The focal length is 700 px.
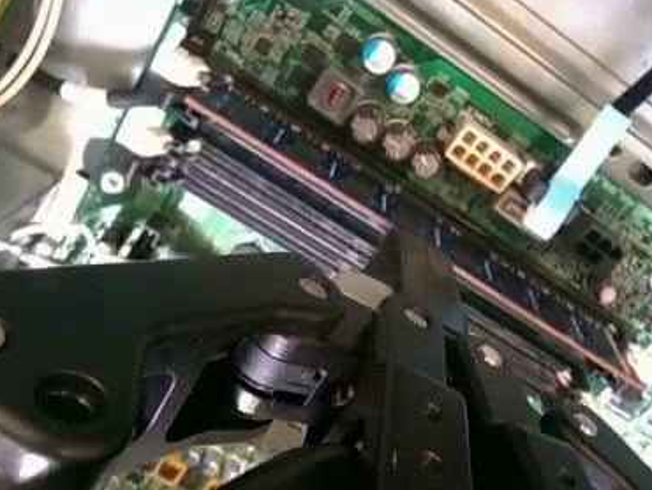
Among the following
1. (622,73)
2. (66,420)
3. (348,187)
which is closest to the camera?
(66,420)

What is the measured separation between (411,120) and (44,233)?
0.105 meters

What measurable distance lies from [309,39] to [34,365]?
0.428 ft

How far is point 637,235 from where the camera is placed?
19.4 cm

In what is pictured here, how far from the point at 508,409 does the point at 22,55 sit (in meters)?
0.155

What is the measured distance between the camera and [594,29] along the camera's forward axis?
187 millimetres

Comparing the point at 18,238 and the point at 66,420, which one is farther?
the point at 18,238

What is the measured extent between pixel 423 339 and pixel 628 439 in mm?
147

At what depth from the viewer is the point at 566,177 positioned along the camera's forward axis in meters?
0.171

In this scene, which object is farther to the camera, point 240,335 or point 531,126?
point 531,126

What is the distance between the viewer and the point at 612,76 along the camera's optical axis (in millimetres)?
191

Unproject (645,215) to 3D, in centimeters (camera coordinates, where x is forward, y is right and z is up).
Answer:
(19.1, 9.1, 0.8)

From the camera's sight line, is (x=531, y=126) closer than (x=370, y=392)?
No

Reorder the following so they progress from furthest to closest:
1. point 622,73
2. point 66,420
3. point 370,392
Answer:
point 622,73 > point 370,392 > point 66,420

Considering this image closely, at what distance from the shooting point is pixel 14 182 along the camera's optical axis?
20.2 centimetres

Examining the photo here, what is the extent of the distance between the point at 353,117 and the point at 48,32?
3.25 inches

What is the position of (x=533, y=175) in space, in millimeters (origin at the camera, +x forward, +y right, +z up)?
(177, 53, 18)

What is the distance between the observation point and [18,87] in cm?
19.1

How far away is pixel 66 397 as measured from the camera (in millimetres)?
72

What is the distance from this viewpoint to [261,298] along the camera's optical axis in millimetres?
103

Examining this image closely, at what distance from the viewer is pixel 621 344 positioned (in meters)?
0.191

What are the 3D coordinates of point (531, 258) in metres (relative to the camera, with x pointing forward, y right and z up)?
(0.198, 0.060, -0.004)
